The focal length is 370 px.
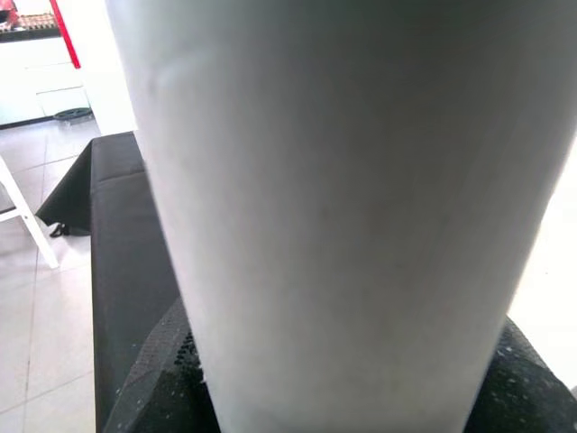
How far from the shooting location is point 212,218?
66 mm

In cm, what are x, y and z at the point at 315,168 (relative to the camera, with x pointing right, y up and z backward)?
(0.4, 0.7, -5.8)

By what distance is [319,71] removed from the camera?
0.179 ft

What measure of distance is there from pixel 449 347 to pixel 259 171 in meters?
0.049

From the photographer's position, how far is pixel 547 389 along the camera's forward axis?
0.208ft

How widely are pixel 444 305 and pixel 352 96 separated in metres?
0.039

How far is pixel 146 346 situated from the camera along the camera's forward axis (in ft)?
0.242

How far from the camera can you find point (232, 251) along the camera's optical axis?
6.6 cm

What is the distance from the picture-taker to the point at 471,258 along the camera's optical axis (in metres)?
0.062

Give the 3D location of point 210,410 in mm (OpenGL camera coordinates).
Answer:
(-14, -35, -63)

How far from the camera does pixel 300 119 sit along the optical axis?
0.057m

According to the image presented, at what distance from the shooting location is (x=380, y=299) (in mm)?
60

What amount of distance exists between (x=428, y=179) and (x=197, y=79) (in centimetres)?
4.0

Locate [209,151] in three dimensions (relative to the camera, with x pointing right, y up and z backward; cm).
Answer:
(-1.4, 1.0, -6.1)

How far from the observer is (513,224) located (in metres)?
0.061

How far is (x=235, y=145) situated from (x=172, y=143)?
0.043 feet
